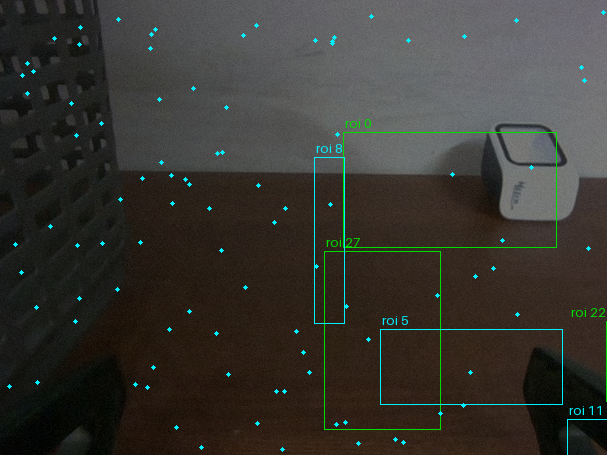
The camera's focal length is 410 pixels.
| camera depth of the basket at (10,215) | 23.9 cm |
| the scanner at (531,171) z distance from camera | 46.6 cm |
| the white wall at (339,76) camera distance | 57.4 cm |
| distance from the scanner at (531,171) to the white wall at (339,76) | 28.3 cm |
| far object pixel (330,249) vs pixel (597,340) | Pixel (330,249) |
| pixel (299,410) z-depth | 28.1 cm |
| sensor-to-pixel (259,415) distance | 27.9 cm |
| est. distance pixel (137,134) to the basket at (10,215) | 44.0 cm |
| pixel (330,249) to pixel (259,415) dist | 20.9 cm |
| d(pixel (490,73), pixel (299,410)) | 50.4 cm |
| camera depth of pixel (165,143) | 65.0 cm |
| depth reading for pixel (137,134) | 64.7 cm |
